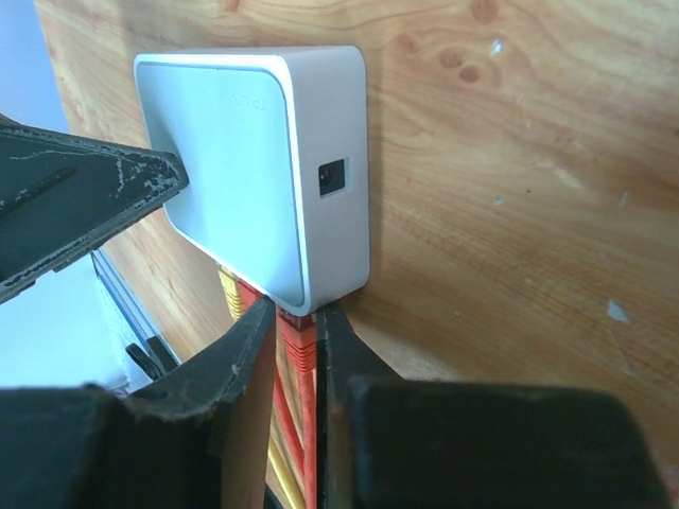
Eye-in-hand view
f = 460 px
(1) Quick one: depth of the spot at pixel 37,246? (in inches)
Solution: 5.6 inches.
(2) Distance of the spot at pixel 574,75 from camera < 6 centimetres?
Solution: No.
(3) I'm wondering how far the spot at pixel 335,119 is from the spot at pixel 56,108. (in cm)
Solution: 45.7 centimetres.
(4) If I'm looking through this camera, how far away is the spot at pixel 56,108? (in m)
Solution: 0.440 metres.
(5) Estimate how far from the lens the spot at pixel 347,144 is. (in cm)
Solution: 10.9 centimetres.
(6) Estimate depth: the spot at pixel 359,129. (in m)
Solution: 0.109 metres.
